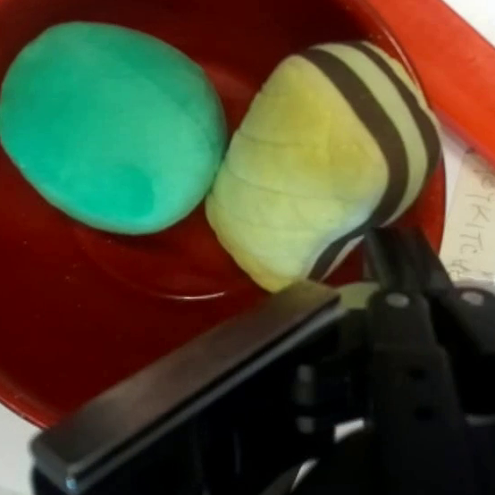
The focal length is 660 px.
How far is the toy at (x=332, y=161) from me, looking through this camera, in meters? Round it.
0.16 meters

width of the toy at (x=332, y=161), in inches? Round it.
2 inches

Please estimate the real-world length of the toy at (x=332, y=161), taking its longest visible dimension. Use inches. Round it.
3 inches

